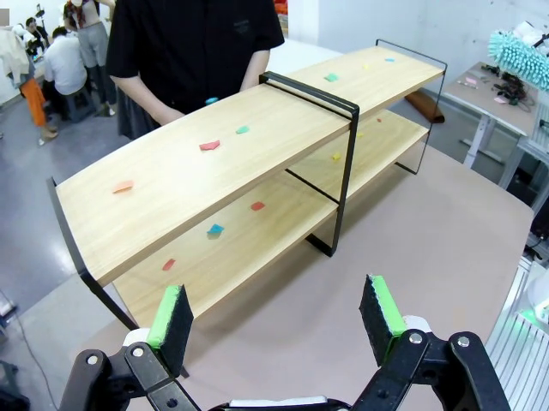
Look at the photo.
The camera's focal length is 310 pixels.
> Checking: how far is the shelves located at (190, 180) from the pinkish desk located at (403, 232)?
560 millimetres
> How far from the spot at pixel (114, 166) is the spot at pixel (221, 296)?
242 millimetres
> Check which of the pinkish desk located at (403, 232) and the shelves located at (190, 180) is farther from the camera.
the pinkish desk
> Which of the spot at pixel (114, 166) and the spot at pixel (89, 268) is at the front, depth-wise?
the spot at pixel (89, 268)
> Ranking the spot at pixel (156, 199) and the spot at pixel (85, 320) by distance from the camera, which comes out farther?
the spot at pixel (85, 320)
